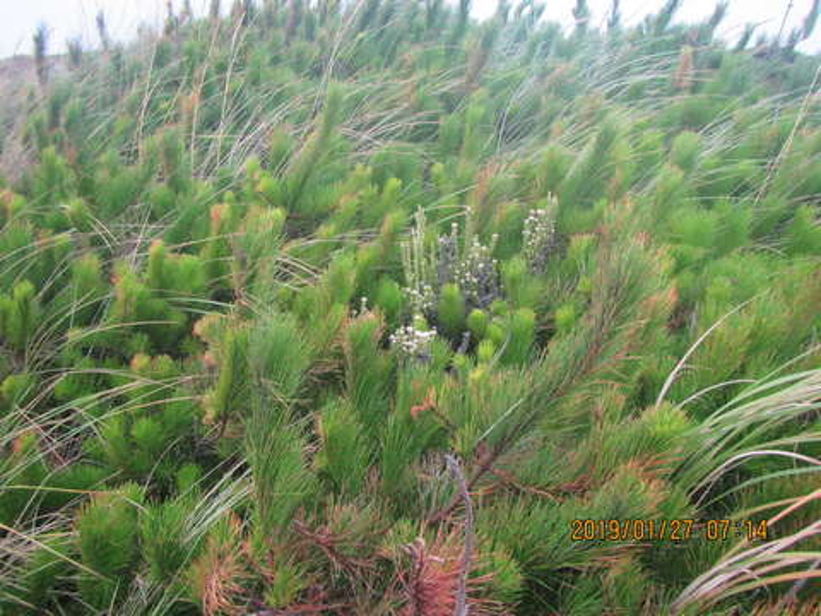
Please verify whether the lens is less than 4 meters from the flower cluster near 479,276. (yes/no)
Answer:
Yes
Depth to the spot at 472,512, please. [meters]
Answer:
Around 1.79 meters
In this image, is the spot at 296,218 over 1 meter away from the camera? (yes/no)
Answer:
Yes
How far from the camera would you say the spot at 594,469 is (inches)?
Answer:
Around 70 inches
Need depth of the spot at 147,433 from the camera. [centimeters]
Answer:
Around 206 centimeters
